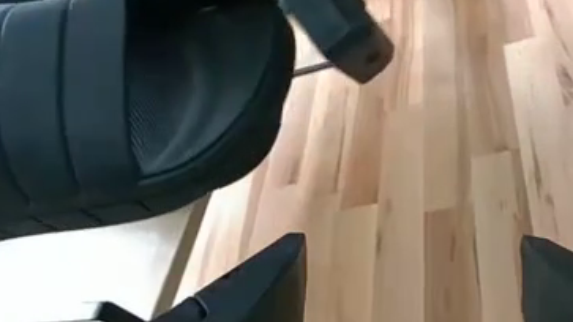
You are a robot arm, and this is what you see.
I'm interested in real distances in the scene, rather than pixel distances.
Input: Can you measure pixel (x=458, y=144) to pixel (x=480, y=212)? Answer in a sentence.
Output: The estimated distance from pixel (x=480, y=212) to pixel (x=458, y=144) is 8.2cm.
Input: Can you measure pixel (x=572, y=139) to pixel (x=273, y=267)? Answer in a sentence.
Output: The estimated distance from pixel (x=273, y=267) to pixel (x=572, y=139) is 40.6cm.
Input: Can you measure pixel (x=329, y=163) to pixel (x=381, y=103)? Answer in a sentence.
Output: The estimated distance from pixel (x=381, y=103) to pixel (x=329, y=163) is 9.2cm.
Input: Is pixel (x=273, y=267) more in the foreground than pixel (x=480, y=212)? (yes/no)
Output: Yes
